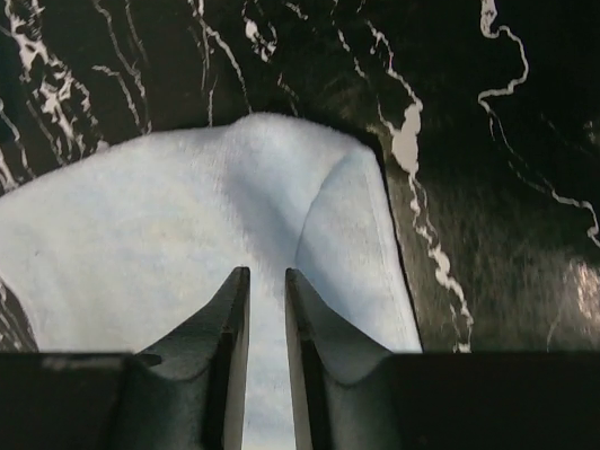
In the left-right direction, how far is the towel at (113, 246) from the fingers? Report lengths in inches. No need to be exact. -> Left 4 inches
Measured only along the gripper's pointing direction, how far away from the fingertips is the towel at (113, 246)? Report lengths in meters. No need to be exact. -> ~0.10 meters
